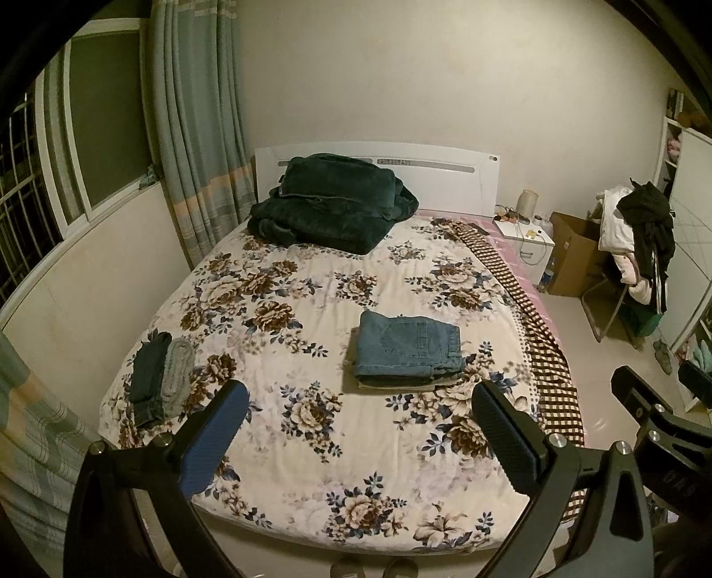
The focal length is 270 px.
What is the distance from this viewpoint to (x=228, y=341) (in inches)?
32.25

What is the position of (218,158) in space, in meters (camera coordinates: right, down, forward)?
(-0.809, -0.823, 1.252)

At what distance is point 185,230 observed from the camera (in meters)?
1.17

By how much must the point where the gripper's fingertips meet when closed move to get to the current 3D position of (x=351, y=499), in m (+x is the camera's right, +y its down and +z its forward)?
(-0.017, 0.407, 0.359)

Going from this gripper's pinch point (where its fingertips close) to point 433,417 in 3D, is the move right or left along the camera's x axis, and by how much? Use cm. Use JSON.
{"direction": "right", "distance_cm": 18.7}

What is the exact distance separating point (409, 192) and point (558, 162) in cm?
114.0

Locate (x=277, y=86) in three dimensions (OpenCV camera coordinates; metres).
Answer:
(-0.505, -1.333, 1.231)

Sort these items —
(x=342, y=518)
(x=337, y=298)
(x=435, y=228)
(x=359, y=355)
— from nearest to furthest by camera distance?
(x=342, y=518)
(x=359, y=355)
(x=337, y=298)
(x=435, y=228)

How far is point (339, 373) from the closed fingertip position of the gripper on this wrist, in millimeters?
649

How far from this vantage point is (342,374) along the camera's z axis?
2.468 feet

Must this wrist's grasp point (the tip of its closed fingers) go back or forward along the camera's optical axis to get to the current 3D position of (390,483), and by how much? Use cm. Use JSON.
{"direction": "forward", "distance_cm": 38.2}

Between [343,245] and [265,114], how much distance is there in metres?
1.09

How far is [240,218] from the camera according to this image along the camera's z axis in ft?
5.17

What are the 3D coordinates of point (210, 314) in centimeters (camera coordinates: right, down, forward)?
(-55.3, 4.6, 90.7)

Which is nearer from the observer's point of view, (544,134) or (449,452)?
(449,452)

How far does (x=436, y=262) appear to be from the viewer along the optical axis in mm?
1167

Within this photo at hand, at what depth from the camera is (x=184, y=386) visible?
2.179 ft

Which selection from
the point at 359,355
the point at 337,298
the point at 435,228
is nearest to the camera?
the point at 359,355

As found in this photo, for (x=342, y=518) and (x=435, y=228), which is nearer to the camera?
(x=342, y=518)

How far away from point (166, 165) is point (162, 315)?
0.69 m

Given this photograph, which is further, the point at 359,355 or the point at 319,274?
the point at 319,274

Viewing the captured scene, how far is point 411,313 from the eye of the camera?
0.92 m

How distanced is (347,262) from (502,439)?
1.09 m

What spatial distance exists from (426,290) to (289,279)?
0.54 m

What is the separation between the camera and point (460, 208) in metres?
1.59

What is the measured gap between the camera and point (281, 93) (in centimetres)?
126.9

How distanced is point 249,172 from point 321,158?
0.56 m
